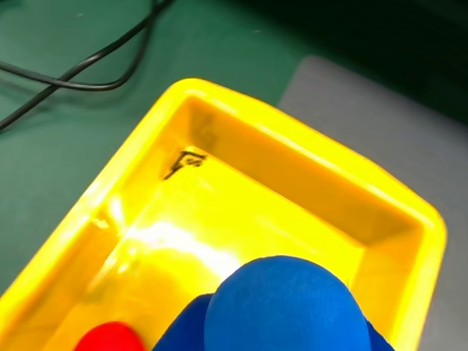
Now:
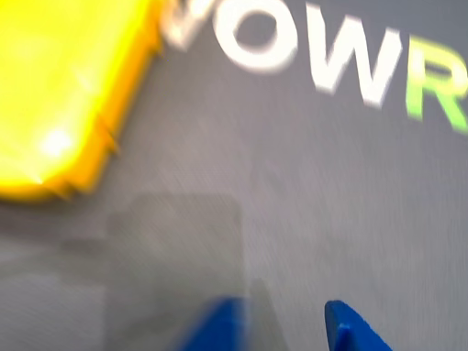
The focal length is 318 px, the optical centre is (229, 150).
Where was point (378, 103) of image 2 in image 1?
out of view
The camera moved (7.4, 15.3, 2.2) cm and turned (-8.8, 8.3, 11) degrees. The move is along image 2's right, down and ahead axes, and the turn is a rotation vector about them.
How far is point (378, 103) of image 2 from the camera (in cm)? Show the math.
Same point in image 1: out of view, so can't triangulate
Depth: about 14.6 cm
